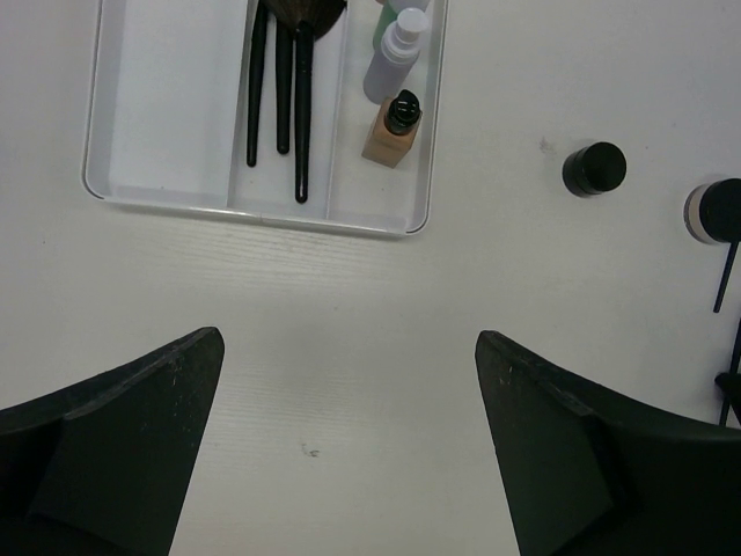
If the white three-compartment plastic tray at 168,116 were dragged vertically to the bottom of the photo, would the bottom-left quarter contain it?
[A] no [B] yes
B
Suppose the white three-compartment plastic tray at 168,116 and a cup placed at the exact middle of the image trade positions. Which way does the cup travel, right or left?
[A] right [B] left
B
